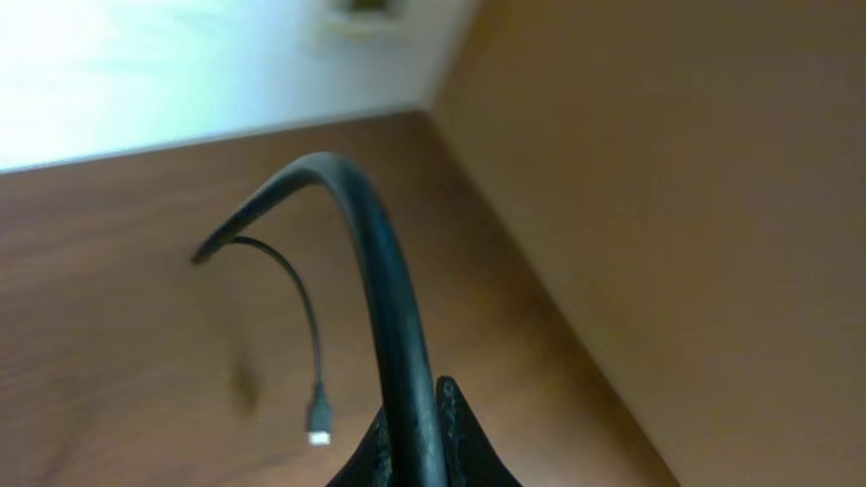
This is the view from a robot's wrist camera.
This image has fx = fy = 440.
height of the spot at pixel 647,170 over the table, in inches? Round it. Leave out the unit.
9
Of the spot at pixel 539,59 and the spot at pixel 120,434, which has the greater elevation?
spot at pixel 539,59
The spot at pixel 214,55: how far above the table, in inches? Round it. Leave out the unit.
6
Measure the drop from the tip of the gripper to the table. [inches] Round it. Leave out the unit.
17
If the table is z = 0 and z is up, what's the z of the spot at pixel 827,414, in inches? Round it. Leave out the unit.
9
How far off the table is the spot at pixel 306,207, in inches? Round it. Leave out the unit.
0
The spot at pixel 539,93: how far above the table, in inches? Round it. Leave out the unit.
8
